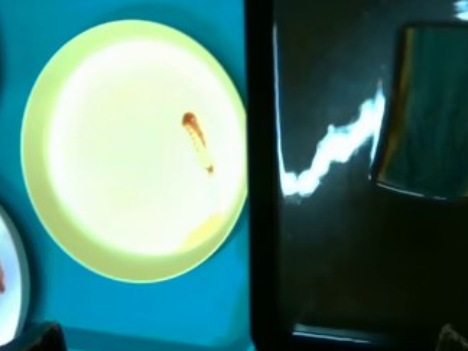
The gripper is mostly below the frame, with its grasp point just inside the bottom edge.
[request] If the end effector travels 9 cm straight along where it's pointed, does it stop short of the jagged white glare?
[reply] yes
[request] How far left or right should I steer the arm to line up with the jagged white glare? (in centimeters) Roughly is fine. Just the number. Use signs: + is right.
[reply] +6
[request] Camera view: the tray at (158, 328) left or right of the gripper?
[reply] left
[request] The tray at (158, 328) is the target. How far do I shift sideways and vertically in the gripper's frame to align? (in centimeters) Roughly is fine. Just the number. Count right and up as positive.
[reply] -7, -19
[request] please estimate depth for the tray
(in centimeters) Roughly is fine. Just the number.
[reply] 36
